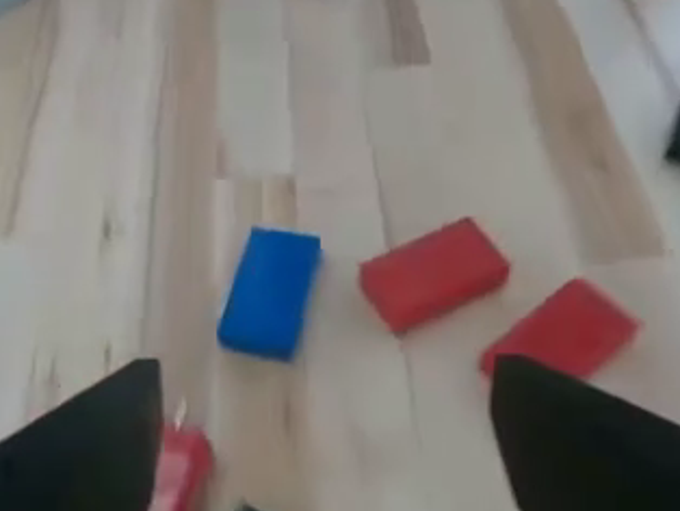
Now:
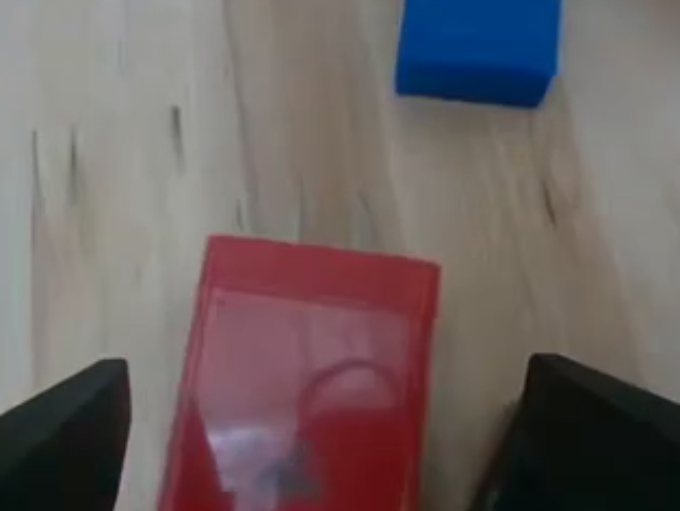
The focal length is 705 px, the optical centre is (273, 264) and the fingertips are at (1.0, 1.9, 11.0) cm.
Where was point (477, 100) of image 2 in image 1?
[263, 357]
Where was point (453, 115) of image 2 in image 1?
[249, 364]
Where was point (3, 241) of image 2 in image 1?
[8, 406]
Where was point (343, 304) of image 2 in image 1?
[172, 450]
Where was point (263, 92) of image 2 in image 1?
[155, 340]
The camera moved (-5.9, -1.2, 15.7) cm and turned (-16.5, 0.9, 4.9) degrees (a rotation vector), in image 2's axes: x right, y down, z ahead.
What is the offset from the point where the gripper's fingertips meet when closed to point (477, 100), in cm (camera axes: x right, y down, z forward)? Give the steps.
Match in image 1: (263, 357)
Lens distortion: small
Without the rotation = (263, 357) rotated by (16.5, -0.9, -4.9) degrees = (251, 154)
Parallax in x = 251 - 477 = -226 px
Pixels from centre = 251 - 273 = -22 px
Depth = (focal length × move right - pixels from centre × move ahead) / parallax = (705 × (-5.9) - (-22) × 15.7) / (-226) = (-4159.5 - (-345.4)) / (-226) = -3814.1 / (-226) = 16.9 cm
Right of the camera = (x - centre x) × depth / focal length = (477 - 273) × 16.9 / 705 = 4.9 cm
Down from the camera = (y - centre y) × depth / focal length = (100 - 264) × 16.9 / 705 = -3.9 cm
Offset = (right, down, depth) - fingertips = (4.9, -3.9, 16.9) - (1.0, 1.9, 11.0) = (3.9, -5.8, 5.9) cm
Would the fingertips close on that exact spot? no
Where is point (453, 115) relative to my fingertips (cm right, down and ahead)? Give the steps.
Match in image 1: (249, 364)
Lens distortion: small
Without the rotation = (249, 364) rotated by (16.5, -0.9, -4.9) degrees = (238, 162)
Parallax in x = 238 - 453 = -215 px
Pixels from centre = 238 - 273 = -35 px
Depth = (focal length × move right - pixels from centre × move ahead) / parallax = (705 × (-5.9) - (-35) × 15.7) / (-215) = (-4159.5 - (-549.5)) / (-215) = -3610 / (-215) = 16.8 cm
Right of the camera = (x - centre x) × depth / focal length = (453 - 273) × 16.8 / 705 = 4.3 cm
Down from the camera = (y - centre y) × depth / focal length = (115 - 264) × 16.8 / 705 = -3.6 cm
Offset = (right, down, depth) - fingertips = (4.3, -3.6, 16.8) - (1.0, 1.9, 11.0) = (3.3, -5.5, 5.8) cm
Would the fingertips close on that exact spot? no
